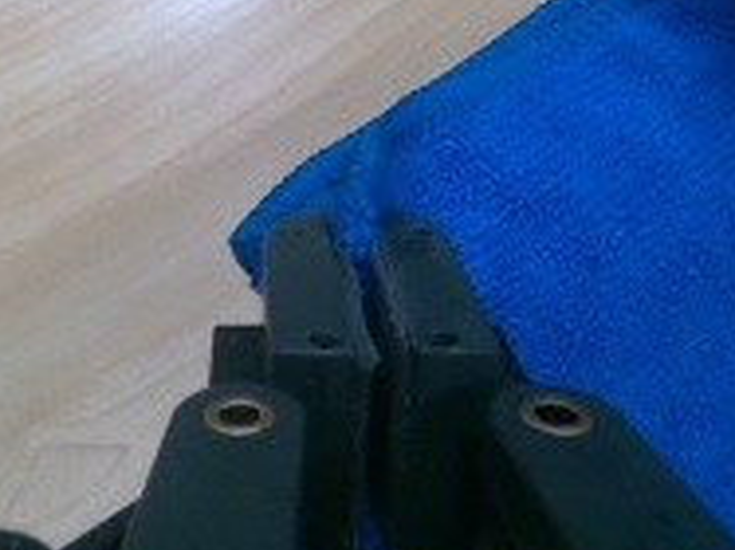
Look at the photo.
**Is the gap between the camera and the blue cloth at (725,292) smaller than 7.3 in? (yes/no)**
yes

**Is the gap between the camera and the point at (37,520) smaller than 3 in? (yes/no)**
no

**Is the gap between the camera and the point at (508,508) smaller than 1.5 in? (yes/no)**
no

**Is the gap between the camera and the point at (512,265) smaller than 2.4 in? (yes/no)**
no

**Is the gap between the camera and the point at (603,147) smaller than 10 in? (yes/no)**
yes

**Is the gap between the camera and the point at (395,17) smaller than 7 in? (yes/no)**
no

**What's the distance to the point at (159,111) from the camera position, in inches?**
9.5 in

